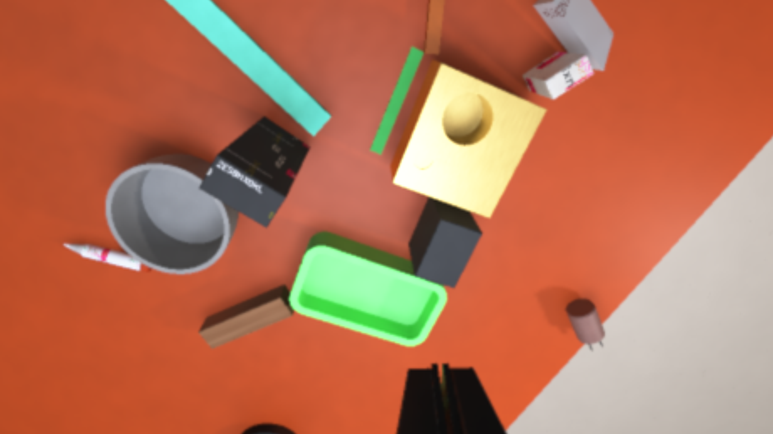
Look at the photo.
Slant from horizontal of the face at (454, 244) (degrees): 0
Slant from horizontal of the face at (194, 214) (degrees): 0
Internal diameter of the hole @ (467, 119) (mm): 44
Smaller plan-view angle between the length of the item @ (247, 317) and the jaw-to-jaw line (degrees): 23
